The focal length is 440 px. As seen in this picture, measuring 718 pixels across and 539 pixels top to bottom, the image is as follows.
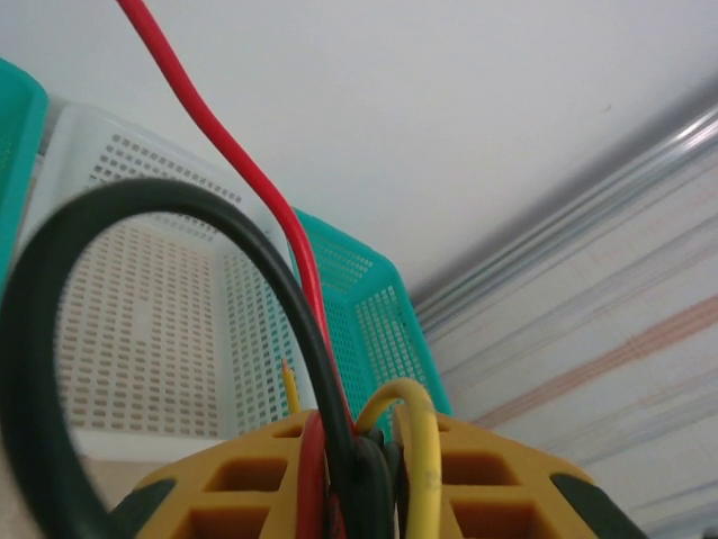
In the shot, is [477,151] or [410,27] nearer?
[410,27]

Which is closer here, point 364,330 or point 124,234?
point 124,234

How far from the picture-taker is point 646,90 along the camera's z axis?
0.698m

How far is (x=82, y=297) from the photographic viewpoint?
419 mm

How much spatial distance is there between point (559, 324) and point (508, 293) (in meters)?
0.117

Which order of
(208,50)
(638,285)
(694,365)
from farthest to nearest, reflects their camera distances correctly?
(638,285) > (694,365) > (208,50)

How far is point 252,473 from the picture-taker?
72 millimetres

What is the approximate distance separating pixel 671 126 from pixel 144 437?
0.899m

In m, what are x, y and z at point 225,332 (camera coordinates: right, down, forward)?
(-0.160, 0.075, 0.523)

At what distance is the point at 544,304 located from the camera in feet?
2.640

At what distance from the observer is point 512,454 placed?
70mm

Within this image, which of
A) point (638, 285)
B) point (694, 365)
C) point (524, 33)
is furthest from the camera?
point (638, 285)

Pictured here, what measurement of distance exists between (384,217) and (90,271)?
0.478 meters

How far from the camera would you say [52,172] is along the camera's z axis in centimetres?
35.6

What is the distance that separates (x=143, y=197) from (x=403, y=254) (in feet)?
2.759

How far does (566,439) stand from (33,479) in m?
0.807

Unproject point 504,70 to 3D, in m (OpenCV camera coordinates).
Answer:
(0.203, -0.277, 0.606)

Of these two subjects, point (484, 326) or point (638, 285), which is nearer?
point (638, 285)

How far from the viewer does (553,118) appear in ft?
2.287

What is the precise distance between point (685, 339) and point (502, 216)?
36.0cm

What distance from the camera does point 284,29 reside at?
50.3 cm

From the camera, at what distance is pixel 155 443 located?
0.956 feet

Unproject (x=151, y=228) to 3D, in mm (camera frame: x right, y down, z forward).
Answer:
(-257, -50, 538)
